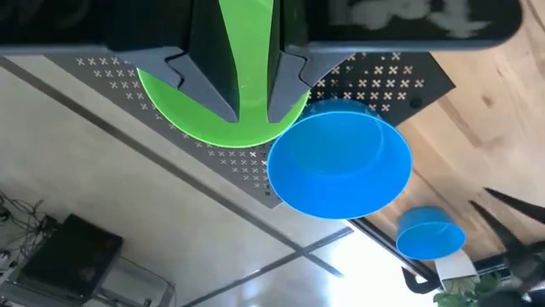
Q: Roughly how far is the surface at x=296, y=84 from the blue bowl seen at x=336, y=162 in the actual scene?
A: I get 8.5 inches.
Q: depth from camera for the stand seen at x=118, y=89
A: 10.3 inches from the camera.
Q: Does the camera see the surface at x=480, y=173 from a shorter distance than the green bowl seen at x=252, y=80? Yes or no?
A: no
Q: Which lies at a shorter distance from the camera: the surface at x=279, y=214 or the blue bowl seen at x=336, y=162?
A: Closer: the blue bowl seen at x=336, y=162
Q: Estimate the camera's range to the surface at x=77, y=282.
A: 78.5 inches, roughly.
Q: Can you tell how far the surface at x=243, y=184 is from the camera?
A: The surface at x=243, y=184 sits about 12.6 inches away.
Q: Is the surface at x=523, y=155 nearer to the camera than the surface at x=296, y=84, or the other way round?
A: That's the surface at x=296, y=84.
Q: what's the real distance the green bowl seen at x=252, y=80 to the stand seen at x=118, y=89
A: Approximately 5.2 inches.
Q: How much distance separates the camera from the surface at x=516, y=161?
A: The camera is 17.2 inches from the surface at x=516, y=161.
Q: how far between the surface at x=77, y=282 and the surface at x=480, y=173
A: Just about 99.1 inches.
